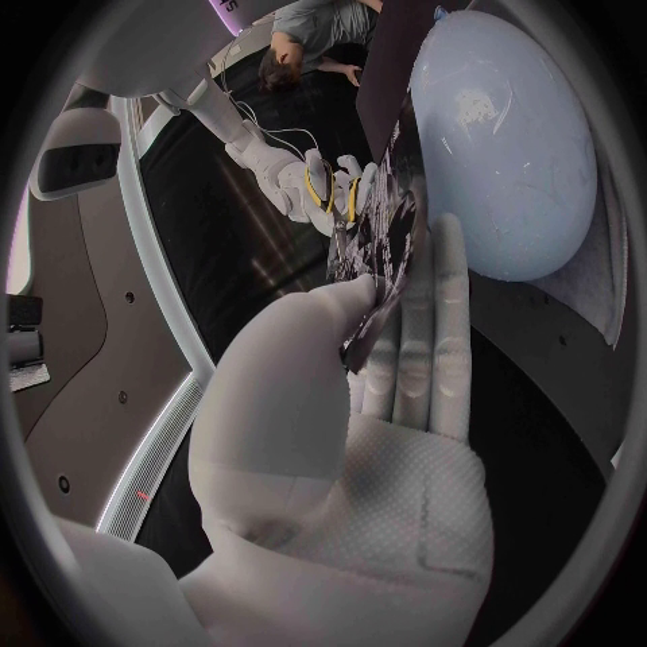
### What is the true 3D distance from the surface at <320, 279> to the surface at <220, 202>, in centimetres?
85.8 cm.

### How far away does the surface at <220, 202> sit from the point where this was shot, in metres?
1.069 m.

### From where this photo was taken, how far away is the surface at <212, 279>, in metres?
1.223 m.

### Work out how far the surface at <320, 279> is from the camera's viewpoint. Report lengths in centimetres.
127.3 cm.

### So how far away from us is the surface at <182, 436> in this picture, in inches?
38.0 in.

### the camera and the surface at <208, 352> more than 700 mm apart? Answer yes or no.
Yes.

